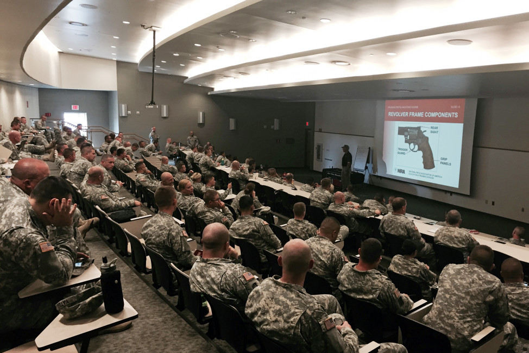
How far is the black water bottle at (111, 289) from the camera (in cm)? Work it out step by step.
Endpoints: (106, 256), (113, 314)
Actual size ≈ 37.8 cm
Size in the image = √((113 − 106)² + (314 − 256)²) = 58 px
Focal length ≈ 350 px
Distance = focal length × actual size ÷ size in the image = 350 × 37.8 ÷ 58 = 228.1 cm
